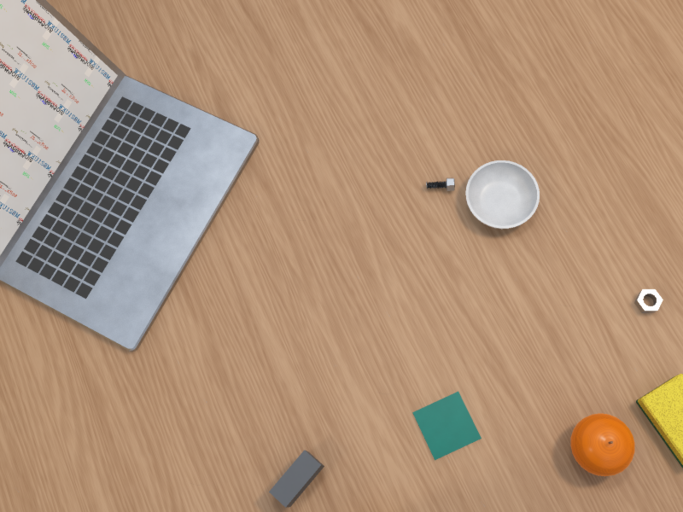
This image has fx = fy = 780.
Operator: Range to the tile at x=446, y=425? Answer in a sentence.
Robot: The tile at x=446, y=425 lies at roughly 0.917 meters from the camera.
Operator: Is the spot at x=152, y=456 less than 2 meters away from where the picture was taken?
Robot: yes
Operator: What's the depth to the bolt at x=442, y=184? Answer in a sentence.
Robot: In this image, the depth of the bolt at x=442, y=184 is roughly 0.996 meters.
